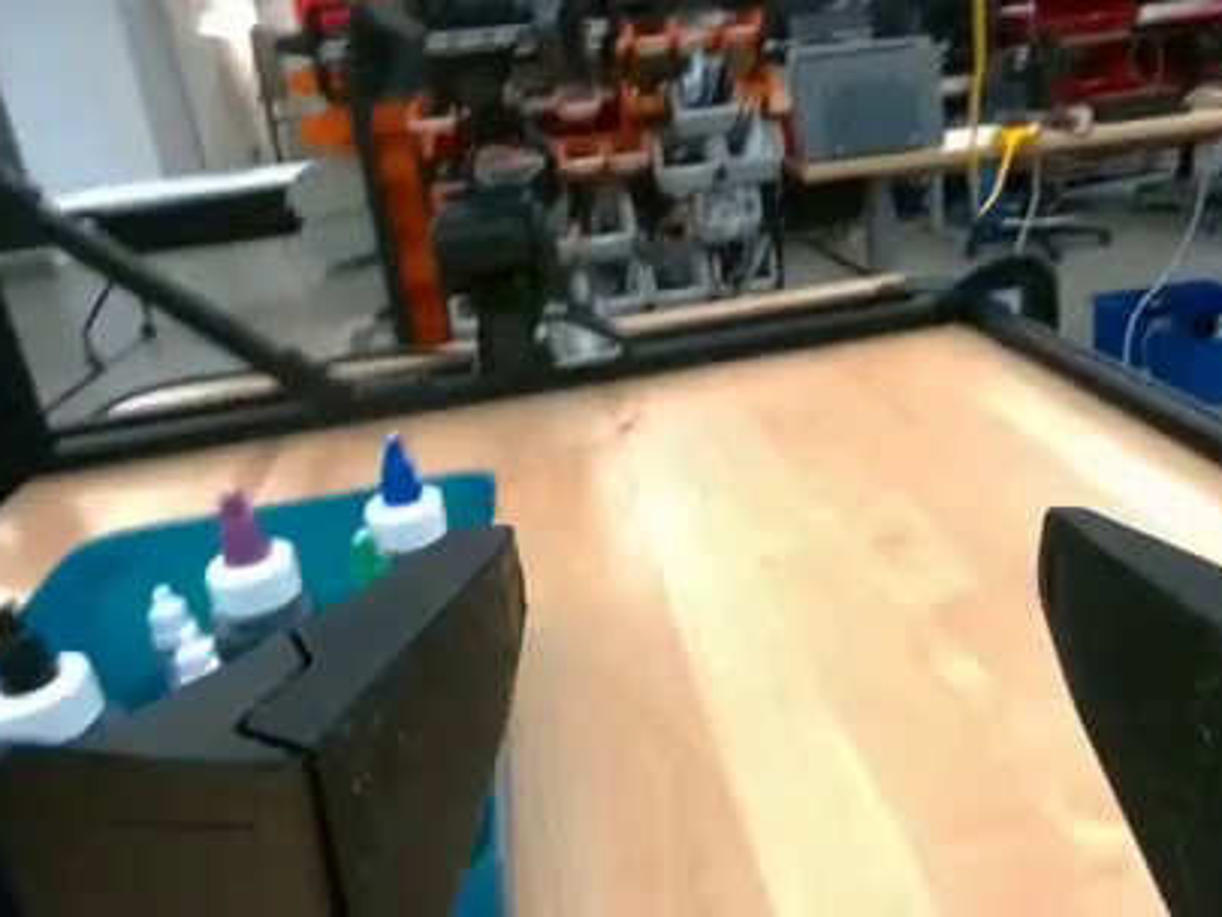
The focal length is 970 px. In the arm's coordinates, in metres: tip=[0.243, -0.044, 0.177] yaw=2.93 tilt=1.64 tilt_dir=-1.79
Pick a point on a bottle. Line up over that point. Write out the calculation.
Bottle: pixel (40, 704)
Where the gripper would land: below the image
Offset right in the image ≈ -0.193 m
Offset up in the image ≈ 0.113 m
Image right, in the arm's axes = (cos(yaw), sin(yaw)) = (cos(2.93), sin(2.93)) = (-0.978, 0.210)
Image up, in the arm's axes = (-sin(yaw), cos(yaw)) = (-0.210, -0.978)
Move = offset right × image right + offset up × image up = -0.193 × (-0.978, 0.210) + 0.113 × (-0.210, -0.978) = (0.165, -0.151) m
Target = tip + move = (0.243, -0.044) + (0.165, -0.151) = (0.408, -0.195) m
Length of the move = √(0.165² + (-0.151)²) = 0.224 m
Lined up already (within 0.02 m)? 0.224 ≥ 0.02, so no
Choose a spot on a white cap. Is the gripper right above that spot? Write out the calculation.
White cap: pixel (167, 616)
Where the gripper would land: below the image
Offset right in the image ≈ -0.257 m
Offset up in the image ≈ 0.261 m
Image right, in the arm's axes = (cos(yaw), sin(yaw)) = (cos(2.93), sin(2.93)) = (-0.978, 0.210)
Image up, in the arm's axes = (-sin(yaw), cos(yaw)) = (-0.210, -0.978)
Move = offset right × image right + offset up × image up = -0.257 × (-0.978, 0.210) + 0.261 × (-0.210, -0.978) = (0.197, -0.309) m
Target = tip + move = (0.243, -0.044) + (0.197, -0.309) = (0.440, -0.353) m
Length of the move = √(0.197² + (-0.309)²) = 0.366 m
Lined up (within 0.02 m)? 0.366 ≥ 0.02, so no
